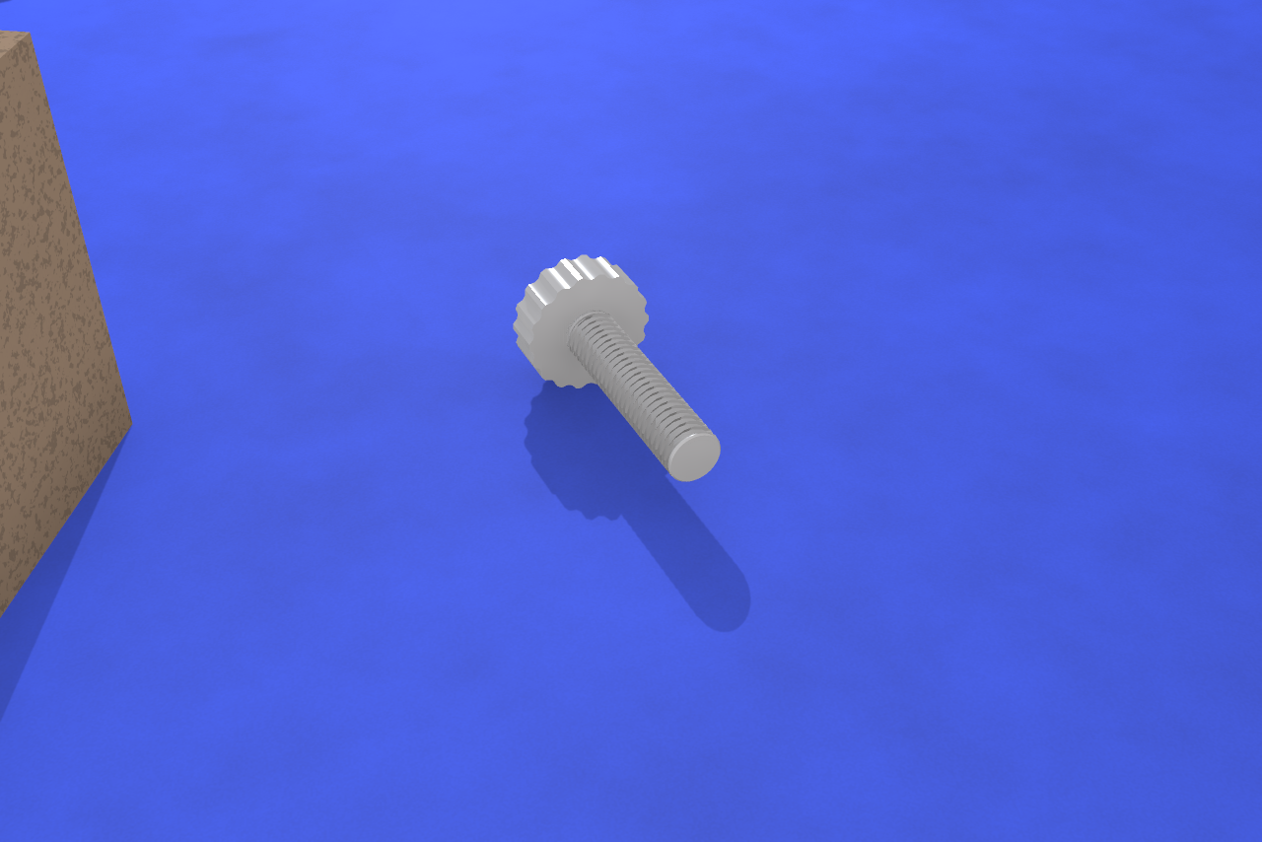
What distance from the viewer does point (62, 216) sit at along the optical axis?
15.42 inches

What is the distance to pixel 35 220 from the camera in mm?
379

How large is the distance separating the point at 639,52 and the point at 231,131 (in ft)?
0.566

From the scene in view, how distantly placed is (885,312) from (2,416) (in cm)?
26.3

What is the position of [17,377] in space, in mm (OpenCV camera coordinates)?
(-152, -11, 377)

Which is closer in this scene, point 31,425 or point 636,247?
point 31,425

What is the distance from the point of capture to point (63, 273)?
395mm

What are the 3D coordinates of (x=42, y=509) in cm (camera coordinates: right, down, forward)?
(-15.3, 2.3, 39.5)

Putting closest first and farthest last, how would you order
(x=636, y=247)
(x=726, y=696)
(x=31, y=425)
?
(x=726, y=696) → (x=31, y=425) → (x=636, y=247)

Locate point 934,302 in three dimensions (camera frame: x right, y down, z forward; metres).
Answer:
(0.097, -0.038, 0.490)

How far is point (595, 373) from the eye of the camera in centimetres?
42.7

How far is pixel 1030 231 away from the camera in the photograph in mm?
524

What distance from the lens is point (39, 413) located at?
39.0cm

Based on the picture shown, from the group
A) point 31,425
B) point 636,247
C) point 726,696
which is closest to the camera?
point 726,696

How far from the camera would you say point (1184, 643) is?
37.0cm

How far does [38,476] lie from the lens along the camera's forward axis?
392 millimetres

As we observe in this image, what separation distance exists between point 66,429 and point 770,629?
0.193 metres

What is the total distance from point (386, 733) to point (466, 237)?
0.723 feet

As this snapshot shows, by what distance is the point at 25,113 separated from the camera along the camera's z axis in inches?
14.56

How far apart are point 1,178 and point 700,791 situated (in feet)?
0.713

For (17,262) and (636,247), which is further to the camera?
(636,247)

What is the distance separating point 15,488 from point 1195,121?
0.446m
